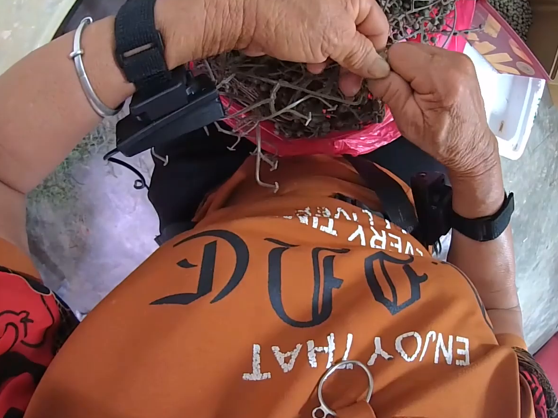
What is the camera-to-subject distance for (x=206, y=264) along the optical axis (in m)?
0.145

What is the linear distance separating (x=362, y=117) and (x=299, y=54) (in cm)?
11.8

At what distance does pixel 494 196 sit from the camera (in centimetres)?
18.8

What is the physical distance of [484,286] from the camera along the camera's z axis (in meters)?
0.215

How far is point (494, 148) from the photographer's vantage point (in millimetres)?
180

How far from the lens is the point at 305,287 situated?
0.504 ft

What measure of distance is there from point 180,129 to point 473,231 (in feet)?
0.797

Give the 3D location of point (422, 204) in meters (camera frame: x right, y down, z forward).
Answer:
(0.136, -0.005, 0.254)

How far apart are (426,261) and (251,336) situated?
0.132 metres

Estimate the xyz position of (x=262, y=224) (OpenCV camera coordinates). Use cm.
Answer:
(-1.0, 0.9, 17.9)

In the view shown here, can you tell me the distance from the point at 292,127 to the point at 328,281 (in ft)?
0.544

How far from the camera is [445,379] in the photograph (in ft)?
0.373

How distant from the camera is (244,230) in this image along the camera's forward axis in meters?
0.171

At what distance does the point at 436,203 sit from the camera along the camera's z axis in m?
0.234

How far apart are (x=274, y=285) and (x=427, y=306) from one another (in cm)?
9.1

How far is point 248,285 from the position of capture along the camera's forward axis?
142 mm

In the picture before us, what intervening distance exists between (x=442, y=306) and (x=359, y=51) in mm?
165

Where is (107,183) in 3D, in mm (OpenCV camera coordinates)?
(-594, -94, 880)
